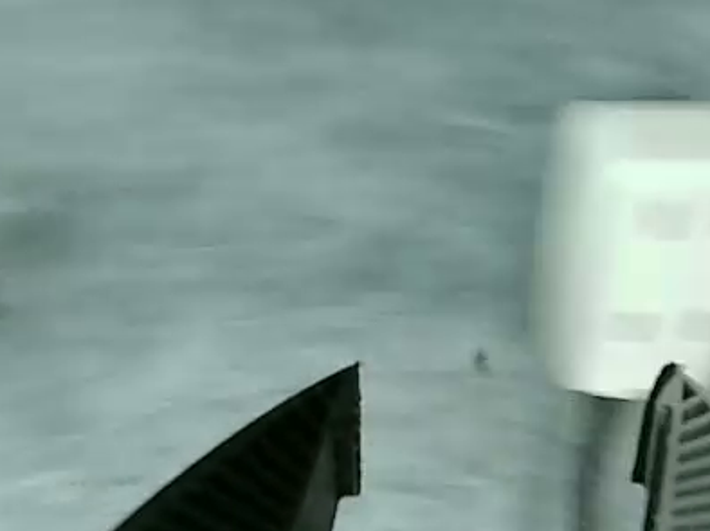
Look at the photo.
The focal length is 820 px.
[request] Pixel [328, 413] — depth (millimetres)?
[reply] 120 mm
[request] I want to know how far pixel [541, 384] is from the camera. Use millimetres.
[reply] 169 mm
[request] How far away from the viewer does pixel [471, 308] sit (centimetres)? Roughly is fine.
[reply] 15 cm
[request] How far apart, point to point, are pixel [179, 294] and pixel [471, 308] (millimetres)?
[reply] 53 mm
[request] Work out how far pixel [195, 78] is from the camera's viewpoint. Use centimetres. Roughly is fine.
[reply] 12 cm
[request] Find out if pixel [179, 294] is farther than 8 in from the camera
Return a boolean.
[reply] false
